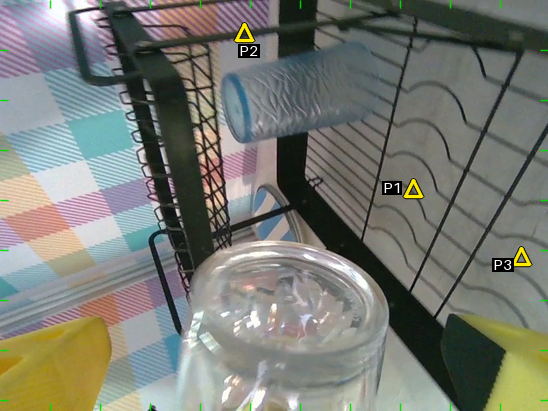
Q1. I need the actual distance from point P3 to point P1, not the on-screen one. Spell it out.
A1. One hundred fifteen millimetres.

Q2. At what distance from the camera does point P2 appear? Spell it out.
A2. Two hundred ten millimetres.

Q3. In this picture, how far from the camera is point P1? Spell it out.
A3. Three hundred forty-nine millimetres.

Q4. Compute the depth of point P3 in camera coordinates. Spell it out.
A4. Two hundred sixty-two millimetres.

